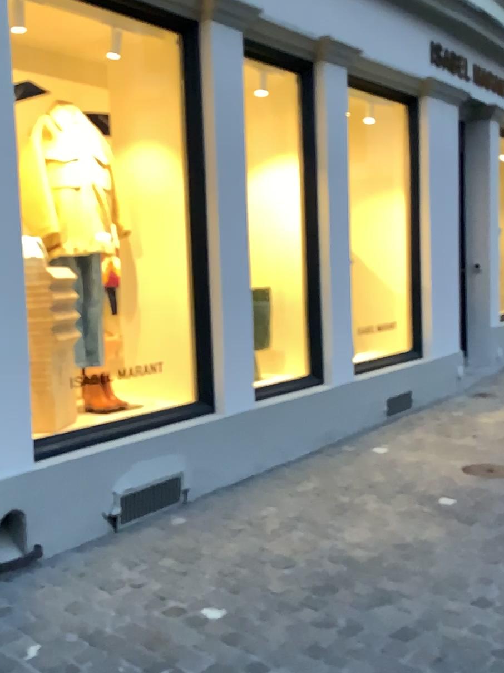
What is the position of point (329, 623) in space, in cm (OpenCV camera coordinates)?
(28, 102, 310)

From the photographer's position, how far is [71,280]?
4.72 meters

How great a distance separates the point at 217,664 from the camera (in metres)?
2.81

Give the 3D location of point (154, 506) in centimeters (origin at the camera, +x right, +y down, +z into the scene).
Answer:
(-50, 87, 450)

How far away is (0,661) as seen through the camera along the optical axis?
2.87 m

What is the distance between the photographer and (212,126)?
195 inches

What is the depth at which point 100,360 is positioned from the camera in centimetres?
497

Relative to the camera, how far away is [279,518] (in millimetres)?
4314

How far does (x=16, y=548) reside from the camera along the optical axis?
3.75 meters

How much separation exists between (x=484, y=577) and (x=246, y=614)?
0.99 meters

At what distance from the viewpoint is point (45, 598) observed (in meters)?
3.38

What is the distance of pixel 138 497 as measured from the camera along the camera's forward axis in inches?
174

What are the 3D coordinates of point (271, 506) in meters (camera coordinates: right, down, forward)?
(0.10, 0.88, 4.53)
